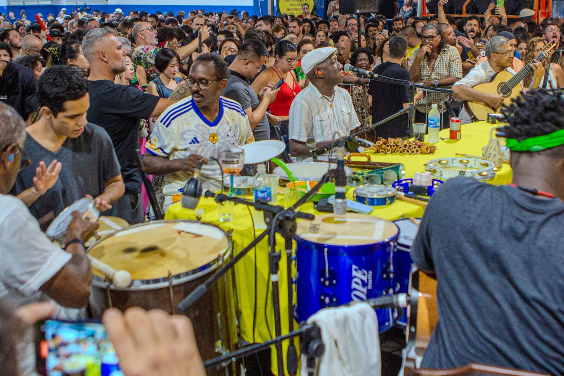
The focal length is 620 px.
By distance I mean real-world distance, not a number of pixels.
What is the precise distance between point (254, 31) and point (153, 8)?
2616 cm

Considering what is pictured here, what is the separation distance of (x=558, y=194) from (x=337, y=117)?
324 centimetres

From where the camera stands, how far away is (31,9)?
3059cm

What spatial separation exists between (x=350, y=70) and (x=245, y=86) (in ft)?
5.80

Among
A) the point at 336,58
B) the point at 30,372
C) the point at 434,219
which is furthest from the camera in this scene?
the point at 336,58

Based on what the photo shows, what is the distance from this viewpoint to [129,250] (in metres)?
3.08

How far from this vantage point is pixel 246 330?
3491 mm

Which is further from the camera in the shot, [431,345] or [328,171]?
[328,171]

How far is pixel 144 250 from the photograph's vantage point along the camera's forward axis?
10.1ft

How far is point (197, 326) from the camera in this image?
2.96 metres

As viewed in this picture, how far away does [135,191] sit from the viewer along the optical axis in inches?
179

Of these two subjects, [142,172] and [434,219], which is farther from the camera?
[142,172]

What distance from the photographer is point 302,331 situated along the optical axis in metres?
2.04

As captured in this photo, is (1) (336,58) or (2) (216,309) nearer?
(2) (216,309)

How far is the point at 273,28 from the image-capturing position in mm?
11370

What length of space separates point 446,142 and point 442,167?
38.2 inches

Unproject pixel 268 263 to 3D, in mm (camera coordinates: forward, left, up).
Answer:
(2869, 57, -333)

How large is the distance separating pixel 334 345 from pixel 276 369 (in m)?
1.35

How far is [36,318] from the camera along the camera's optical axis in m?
1.24

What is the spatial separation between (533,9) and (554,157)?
1257cm

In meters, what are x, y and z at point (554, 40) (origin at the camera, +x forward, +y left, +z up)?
(8.96, -4.10, 2.21)

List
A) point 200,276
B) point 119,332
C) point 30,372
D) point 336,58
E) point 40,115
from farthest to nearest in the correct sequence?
point 336,58 > point 40,115 > point 200,276 > point 30,372 > point 119,332

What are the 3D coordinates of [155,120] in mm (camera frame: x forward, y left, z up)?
(4644, 920, 501)
